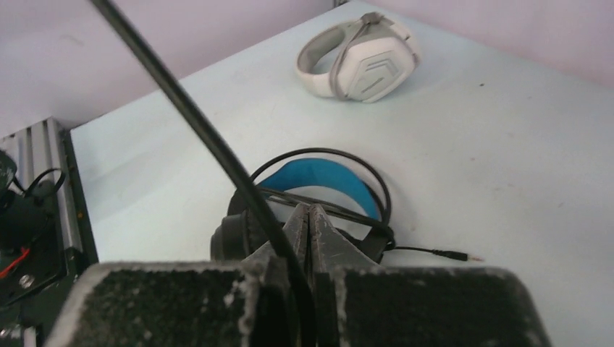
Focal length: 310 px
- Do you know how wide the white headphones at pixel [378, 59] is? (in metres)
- 0.175 m
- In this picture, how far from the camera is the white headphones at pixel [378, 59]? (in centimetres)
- 43.8 cm
